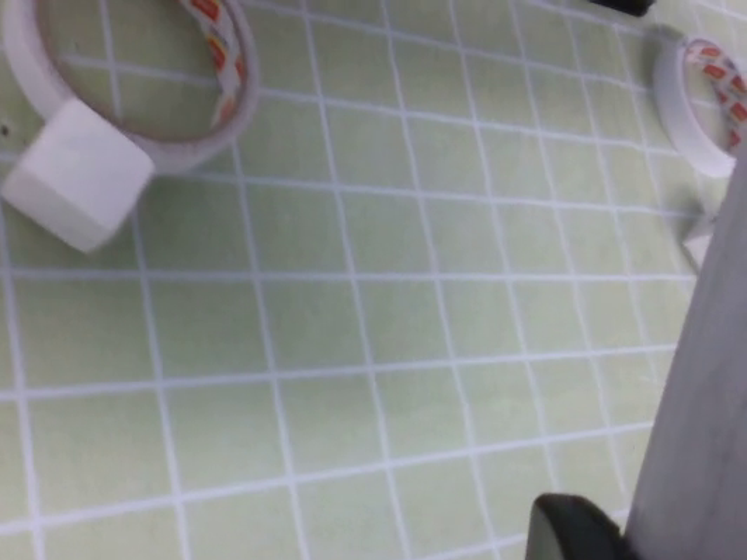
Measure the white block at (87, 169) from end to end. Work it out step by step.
True span ≈ 4.1 cm
Endpoints: (45, 226), (117, 129)
Apparent span = √((117 - 45)² + (226 - 129)²) = 121 px
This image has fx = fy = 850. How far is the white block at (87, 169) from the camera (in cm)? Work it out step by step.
Depth = focal length × true span / apparent span = 850 × 4.1 / 121 = 28.8 cm
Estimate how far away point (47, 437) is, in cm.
27.5
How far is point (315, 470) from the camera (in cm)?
35.5
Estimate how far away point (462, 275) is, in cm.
43.2
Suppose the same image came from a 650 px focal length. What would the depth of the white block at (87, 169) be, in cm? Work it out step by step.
Depth = focal length × true span / apparent span = 650 × 4.1 / 121 = 22.0 cm
